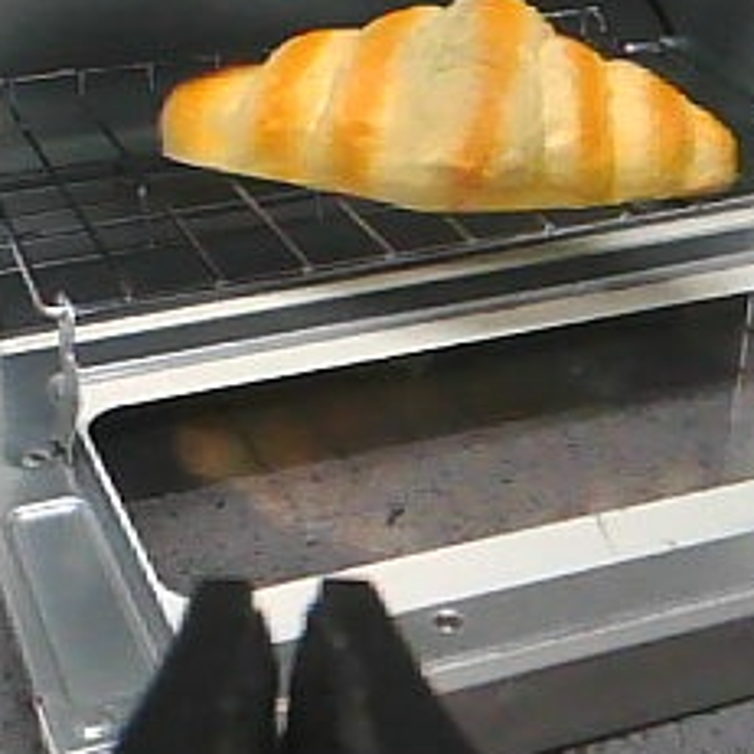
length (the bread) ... 14.3 centimeters.
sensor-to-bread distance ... 41.0 centimeters.
